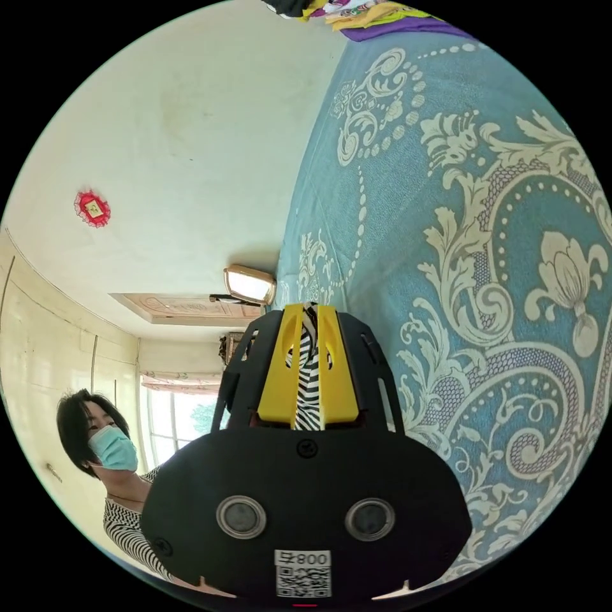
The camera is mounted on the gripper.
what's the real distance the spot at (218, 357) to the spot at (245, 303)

1.842 meters.

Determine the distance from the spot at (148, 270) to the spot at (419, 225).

1.325 meters.

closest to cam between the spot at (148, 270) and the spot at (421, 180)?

The spot at (421, 180).

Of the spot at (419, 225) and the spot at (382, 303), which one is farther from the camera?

The spot at (382, 303).

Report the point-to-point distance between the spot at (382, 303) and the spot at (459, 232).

0.090 meters.

